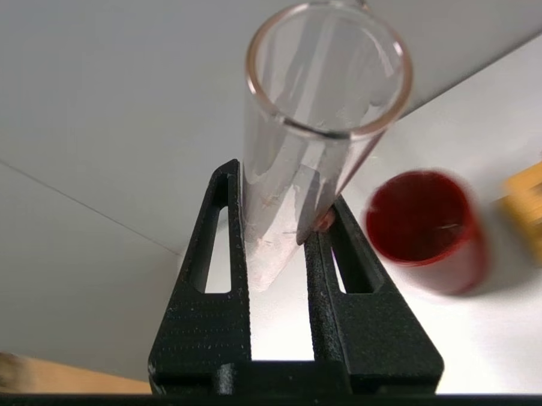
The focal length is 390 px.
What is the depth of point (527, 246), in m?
0.318
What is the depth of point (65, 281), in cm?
66.0
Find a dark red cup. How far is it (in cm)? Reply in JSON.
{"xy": [424, 231], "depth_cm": 36.1}
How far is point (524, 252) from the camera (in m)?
0.318
